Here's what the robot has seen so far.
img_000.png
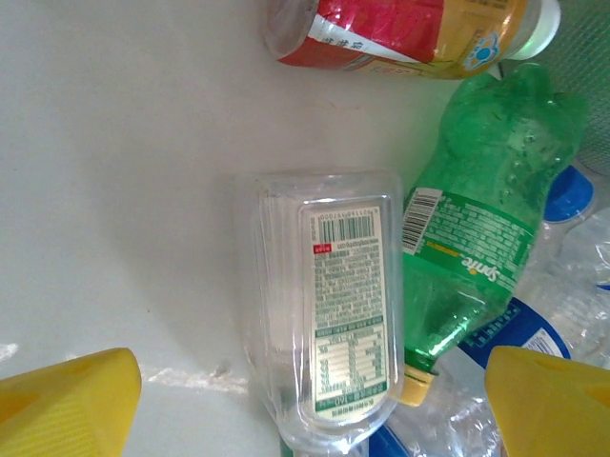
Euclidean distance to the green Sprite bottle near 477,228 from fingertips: 3.8 in.
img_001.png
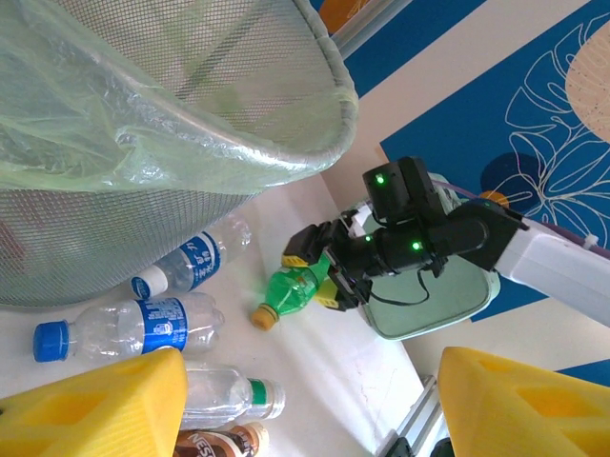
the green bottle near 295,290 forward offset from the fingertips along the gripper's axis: 12.9 in.
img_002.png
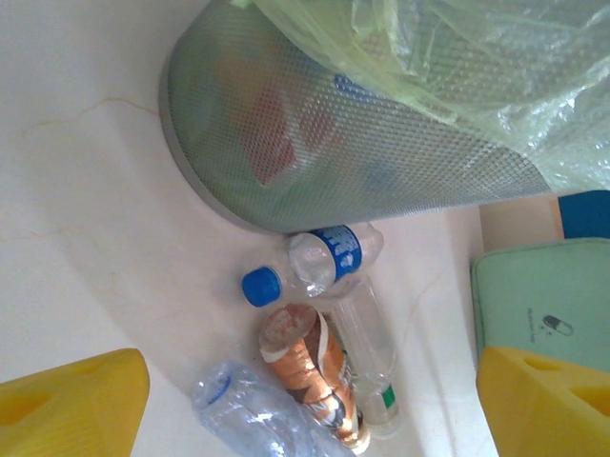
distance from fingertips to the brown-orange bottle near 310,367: 8.4 in.
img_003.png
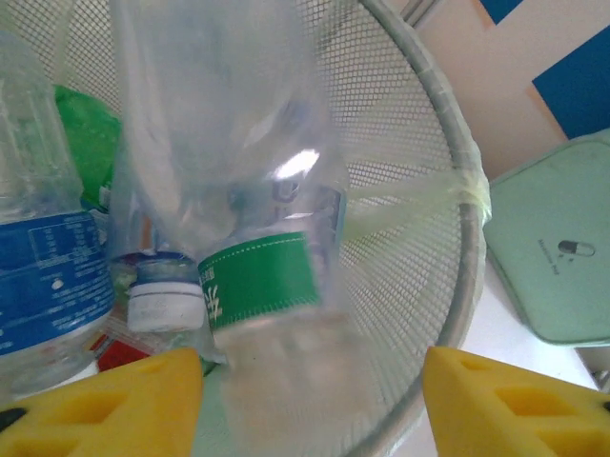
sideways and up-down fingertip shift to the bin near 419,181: Right 2.2 in, then up 0.4 in.
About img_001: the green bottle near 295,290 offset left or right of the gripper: Left 0.6 in.
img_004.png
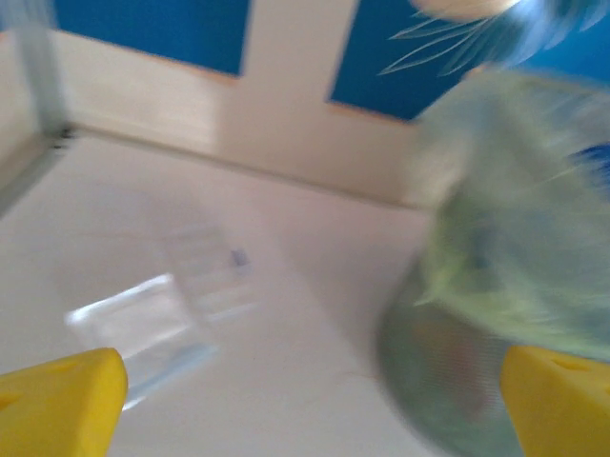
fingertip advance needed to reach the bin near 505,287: 4.2 in.
